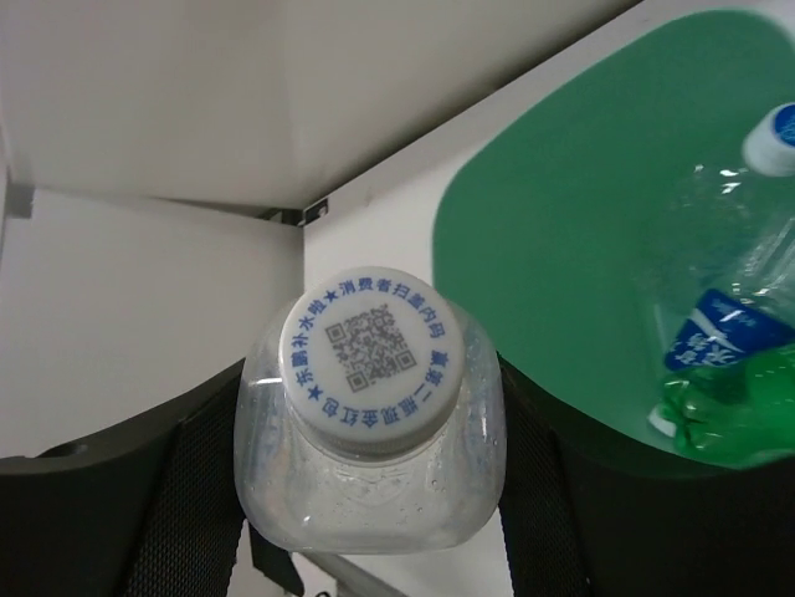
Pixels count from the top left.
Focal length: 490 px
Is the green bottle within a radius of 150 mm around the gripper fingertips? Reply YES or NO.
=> NO
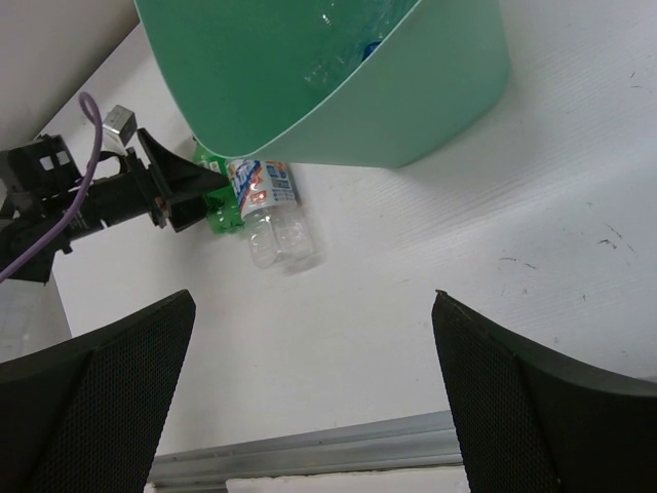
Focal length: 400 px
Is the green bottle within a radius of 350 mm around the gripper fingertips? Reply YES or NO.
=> NO
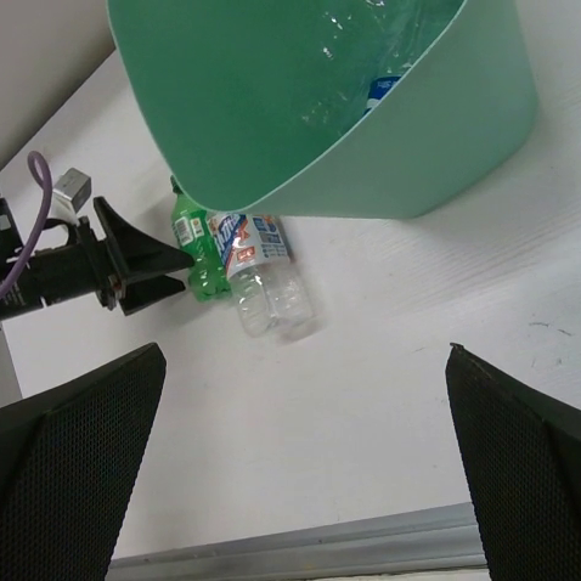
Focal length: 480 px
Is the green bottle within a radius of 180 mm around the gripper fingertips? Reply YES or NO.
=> NO
